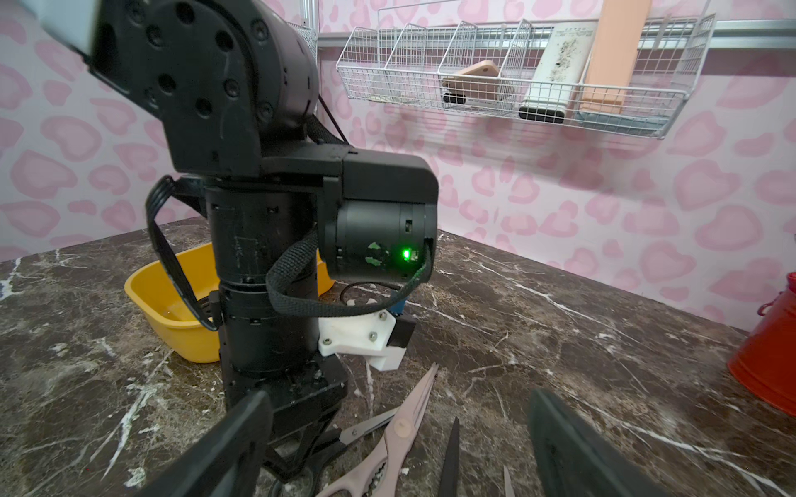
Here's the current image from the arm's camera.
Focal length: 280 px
Query: left shift needed to align gripper with the small scissors at (371, 478)? Answer yes or no.
Result: Yes.
Query: how much do i slide the jaws over and up or down so they're lined up on the black scissors at (336, 440)
Result: 54 millimetres left, 166 millimetres down.
Query: quick one: wrist camera frame, up or down for the fingers to point at the small scissors at (371, 478)
Result: Down.
Query: would 200 millimetres of forward travel leave the gripper short of the black scissors at (336, 440)
Answer yes or no.
Result: No.
Query: How far is the small scissors at (371, 478) beyond where the jaws currently end, along the gripper axis?
Result: 62 millimetres.
